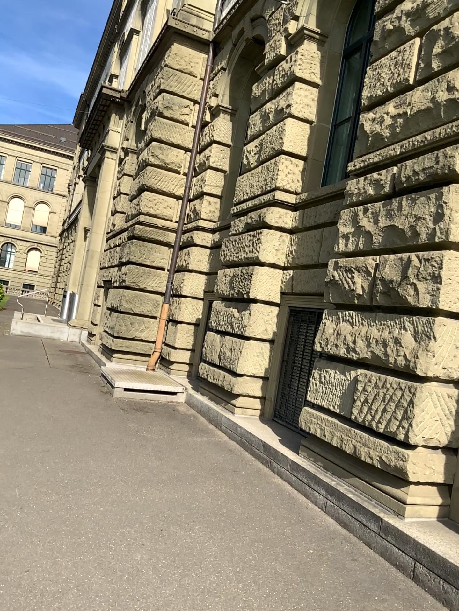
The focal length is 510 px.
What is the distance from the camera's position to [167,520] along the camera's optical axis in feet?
12.1

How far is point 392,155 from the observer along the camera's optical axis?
15.3 feet

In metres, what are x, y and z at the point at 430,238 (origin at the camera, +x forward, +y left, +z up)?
(3.95, -1.56, 0.47)

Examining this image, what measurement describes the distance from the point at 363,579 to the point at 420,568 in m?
0.40

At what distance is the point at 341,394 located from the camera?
182 inches

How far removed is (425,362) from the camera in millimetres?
3805

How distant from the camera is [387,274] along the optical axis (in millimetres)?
4305

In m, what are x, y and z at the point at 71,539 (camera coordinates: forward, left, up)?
(3.19, 0.98, -1.51)

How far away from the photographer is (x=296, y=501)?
450 centimetres

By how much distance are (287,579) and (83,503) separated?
62.0 inches

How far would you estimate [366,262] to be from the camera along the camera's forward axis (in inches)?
181

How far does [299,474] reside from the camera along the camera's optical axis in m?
4.83

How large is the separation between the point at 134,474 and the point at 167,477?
296mm

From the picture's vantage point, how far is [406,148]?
14.7 feet

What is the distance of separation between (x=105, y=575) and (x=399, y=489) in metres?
2.25

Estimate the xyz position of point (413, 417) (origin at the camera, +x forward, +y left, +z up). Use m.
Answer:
(3.83, -1.39, -0.90)
